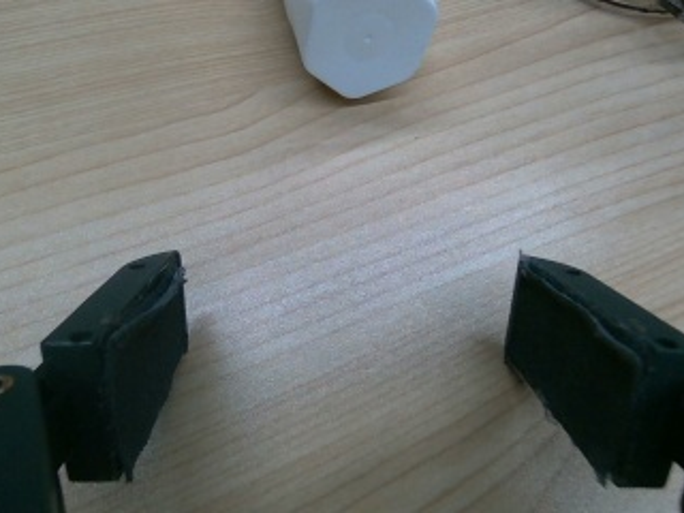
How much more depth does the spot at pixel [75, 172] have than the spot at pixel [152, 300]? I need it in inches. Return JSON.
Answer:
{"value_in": 1.9}
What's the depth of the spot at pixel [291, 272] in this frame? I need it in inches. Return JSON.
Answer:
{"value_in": 4.4}
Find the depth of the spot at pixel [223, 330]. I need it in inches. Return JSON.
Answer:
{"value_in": 4.1}
